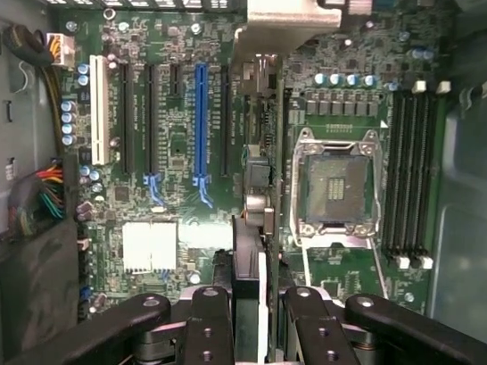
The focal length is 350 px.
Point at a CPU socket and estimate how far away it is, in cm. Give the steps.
Location: (335, 186)
Opposite edges: (334, 244), (337, 140)
Span in the image = √((337 − 334)² + (244 − 140)²) = 104 px
True span ≈ 8.7 cm
Distance = focal length × true span ÷ span in the image = 350 × 8.7 ÷ 104 = 29.3 cm
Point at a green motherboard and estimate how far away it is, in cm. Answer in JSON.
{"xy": [179, 212], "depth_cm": 29.8}
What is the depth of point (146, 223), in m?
0.296
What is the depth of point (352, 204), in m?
0.299
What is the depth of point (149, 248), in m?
0.298
